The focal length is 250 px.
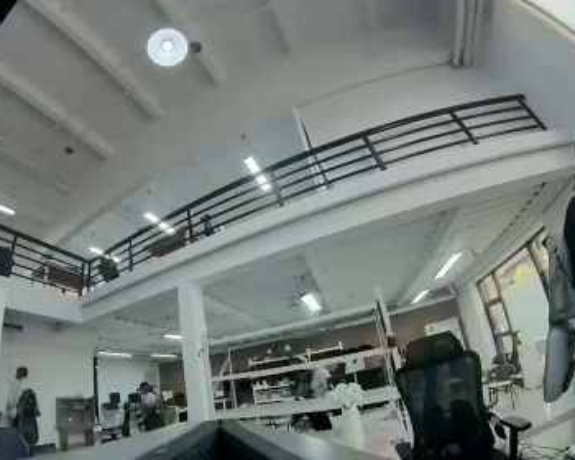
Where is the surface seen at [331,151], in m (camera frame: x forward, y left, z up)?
(3.435, -0.585, 1.034)

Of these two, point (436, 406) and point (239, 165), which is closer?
point (436, 406)

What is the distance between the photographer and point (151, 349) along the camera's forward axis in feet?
16.543

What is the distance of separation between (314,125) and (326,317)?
2869 mm

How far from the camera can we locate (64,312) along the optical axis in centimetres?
296.2

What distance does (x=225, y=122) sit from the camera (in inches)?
178.58

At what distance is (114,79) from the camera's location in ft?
13.399

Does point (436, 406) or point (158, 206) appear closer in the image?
point (436, 406)

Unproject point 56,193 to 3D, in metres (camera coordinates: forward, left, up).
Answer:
(5.202, 6.203, 1.481)

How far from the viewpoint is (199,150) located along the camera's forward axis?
471.8 centimetres

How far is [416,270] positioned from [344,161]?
267.6 centimetres

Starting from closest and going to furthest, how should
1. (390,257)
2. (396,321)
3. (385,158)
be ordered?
(385,158) < (390,257) < (396,321)

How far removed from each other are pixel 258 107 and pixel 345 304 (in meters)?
4.469

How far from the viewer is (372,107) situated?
12.222ft

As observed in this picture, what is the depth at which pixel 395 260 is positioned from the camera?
164.89 inches

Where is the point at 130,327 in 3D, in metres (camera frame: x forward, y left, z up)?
(4.464, 3.473, -2.068)

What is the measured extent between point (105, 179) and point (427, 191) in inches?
244.83

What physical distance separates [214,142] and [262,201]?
207.9cm

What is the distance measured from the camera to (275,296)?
4624mm

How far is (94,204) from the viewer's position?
4.863m

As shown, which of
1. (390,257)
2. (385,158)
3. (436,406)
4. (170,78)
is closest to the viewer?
(436,406)

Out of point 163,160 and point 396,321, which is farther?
point 396,321

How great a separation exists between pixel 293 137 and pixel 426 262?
378.6 centimetres
